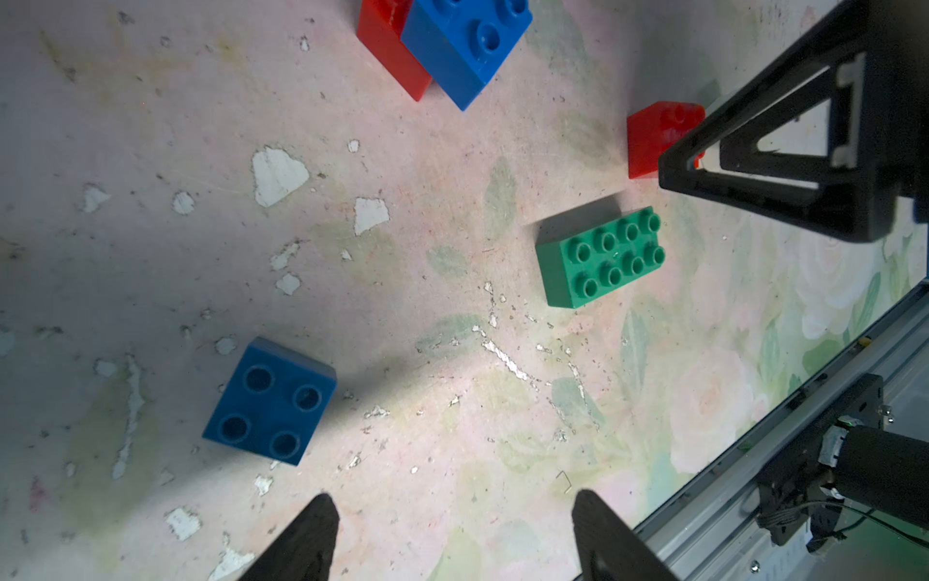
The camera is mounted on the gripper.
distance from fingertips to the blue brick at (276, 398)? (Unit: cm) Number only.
6.6
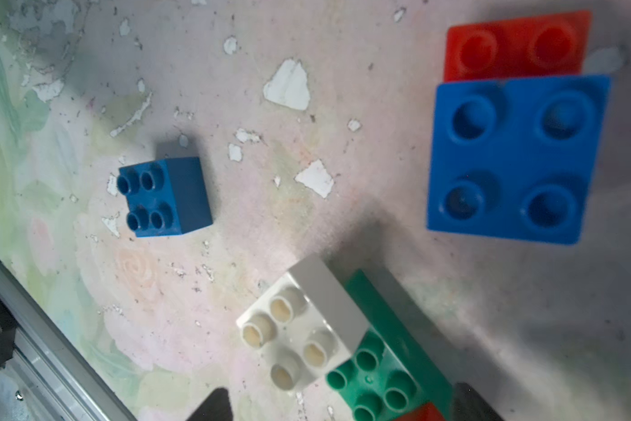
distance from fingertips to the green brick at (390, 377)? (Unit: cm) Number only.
2.7
